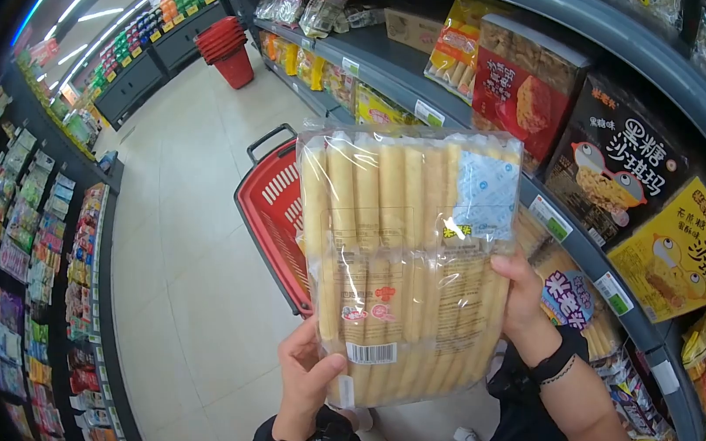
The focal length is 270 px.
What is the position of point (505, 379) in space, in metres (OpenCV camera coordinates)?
(0.163, 0.174, 0.220)

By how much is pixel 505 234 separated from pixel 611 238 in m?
0.226

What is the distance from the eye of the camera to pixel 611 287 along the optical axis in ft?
0.831

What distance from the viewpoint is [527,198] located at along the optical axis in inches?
14.51

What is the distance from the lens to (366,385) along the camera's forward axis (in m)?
0.232

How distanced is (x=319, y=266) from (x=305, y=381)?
0.120m

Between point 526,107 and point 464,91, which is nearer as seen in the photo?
point 526,107

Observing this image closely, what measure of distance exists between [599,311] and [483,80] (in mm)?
484

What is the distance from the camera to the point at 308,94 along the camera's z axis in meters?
1.093

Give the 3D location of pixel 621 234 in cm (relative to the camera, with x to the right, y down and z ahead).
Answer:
(34.6, 1.2, 21.8)

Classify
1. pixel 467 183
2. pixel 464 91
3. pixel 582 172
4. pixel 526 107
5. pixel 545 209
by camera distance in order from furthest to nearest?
1. pixel 464 91
2. pixel 545 209
3. pixel 526 107
4. pixel 582 172
5. pixel 467 183

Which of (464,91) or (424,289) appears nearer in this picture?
(424,289)

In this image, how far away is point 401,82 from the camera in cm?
52.2

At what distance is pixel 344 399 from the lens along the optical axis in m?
0.233

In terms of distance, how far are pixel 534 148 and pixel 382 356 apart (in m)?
0.339

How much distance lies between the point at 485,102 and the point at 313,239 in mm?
338

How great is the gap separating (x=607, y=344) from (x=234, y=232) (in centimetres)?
118.4

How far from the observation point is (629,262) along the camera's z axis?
0.208 m

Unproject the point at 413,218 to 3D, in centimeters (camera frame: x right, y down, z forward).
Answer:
(4.7, -0.2, 20.6)

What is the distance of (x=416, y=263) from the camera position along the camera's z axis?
0.701 feet

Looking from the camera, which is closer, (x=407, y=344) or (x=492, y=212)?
(x=492, y=212)

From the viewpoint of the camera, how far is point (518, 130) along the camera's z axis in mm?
319

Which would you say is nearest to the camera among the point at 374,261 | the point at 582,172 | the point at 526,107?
the point at 374,261
